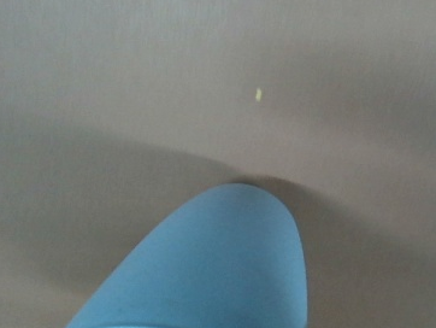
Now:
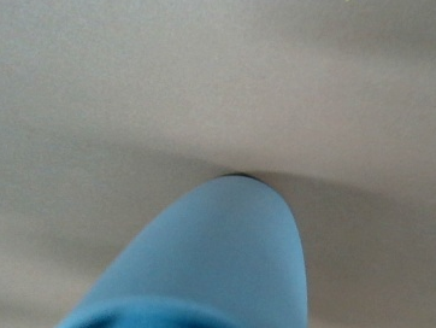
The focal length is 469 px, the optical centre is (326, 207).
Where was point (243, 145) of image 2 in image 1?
[162, 212]
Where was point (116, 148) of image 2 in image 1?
[45, 205]
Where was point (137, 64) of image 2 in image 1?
[75, 136]
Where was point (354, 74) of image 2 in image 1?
[261, 162]
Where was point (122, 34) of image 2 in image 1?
[64, 110]
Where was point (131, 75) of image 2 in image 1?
[68, 144]
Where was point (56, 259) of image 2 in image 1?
out of view
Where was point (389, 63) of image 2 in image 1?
[290, 156]
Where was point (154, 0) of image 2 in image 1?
[96, 87]
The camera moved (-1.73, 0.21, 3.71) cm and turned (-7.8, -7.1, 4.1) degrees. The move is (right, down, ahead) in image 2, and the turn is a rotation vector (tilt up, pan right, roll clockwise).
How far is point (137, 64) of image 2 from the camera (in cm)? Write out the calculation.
In image 1: (75, 136)
Lens distortion: small
Corrected for the turn = (75, 136) rotated by (7.8, 7.1, -4.1) degrees = (134, 91)
Disparity in y = 91 − 64 = 27 px
Pixels from centre = 91 − 207 = -116 px
Depth = (focal length × move down − pixels from centre × move ahead) ÷ disparity = (469 × 0.21 − (-116) × 3.71) ÷ 27 = (98.49 − (-430.36)) ÷ 27 = 528.85 ÷ 27 = 19.6 cm
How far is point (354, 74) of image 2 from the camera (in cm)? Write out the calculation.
In image 1: (261, 162)
Lens distortion: small
Corrected for the turn = (261, 162) rotated by (7.8, 7.1, -4.1) degrees = (313, 100)
Disparity in x = 313 − 354 = -41 px
Pixels from centre = 313 − 326 = -13 px
Depth = (focal length × move right − pixels from centre × move ahead) ÷ disparity = (469 × (-1.73) − (-13) × 3.71) ÷ (-41) = (-811.37 − (-48.23)) ÷ (-41) = -763.14 ÷ (-41) = 18.6 cm
